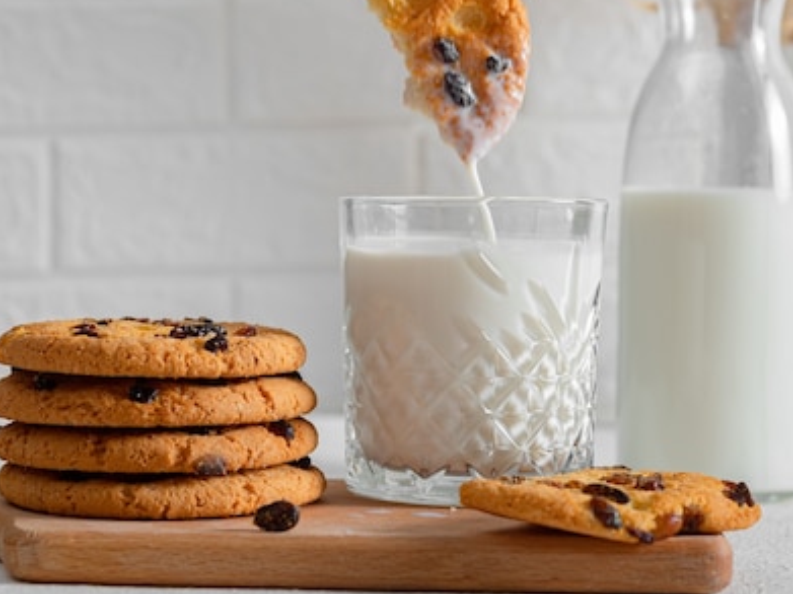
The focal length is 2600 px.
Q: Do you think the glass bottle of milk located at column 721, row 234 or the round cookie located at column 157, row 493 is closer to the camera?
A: The round cookie
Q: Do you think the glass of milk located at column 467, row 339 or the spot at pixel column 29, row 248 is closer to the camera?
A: The glass of milk located at column 467, row 339
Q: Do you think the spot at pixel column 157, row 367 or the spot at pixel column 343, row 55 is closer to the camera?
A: The spot at pixel column 157, row 367
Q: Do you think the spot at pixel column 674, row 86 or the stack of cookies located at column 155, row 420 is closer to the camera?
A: The stack of cookies located at column 155, row 420
